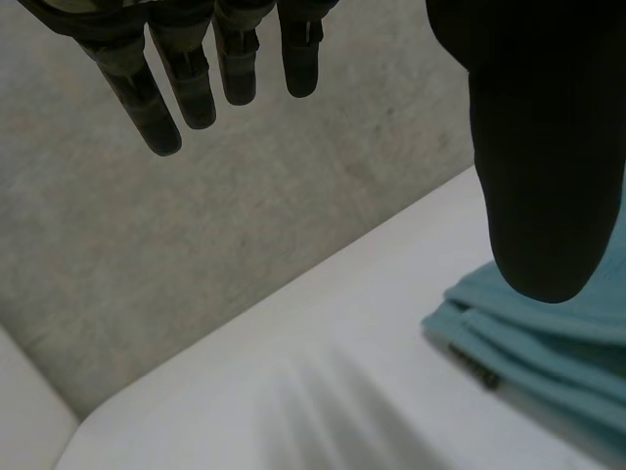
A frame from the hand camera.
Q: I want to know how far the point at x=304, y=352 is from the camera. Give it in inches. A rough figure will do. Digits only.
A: 17
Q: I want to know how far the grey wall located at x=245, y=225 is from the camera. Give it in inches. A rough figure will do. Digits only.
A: 25
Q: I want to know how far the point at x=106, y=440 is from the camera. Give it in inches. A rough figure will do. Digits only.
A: 18
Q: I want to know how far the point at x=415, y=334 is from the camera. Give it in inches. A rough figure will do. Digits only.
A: 15
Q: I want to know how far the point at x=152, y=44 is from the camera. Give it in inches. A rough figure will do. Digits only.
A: 23
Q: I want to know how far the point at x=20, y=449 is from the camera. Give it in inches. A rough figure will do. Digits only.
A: 18
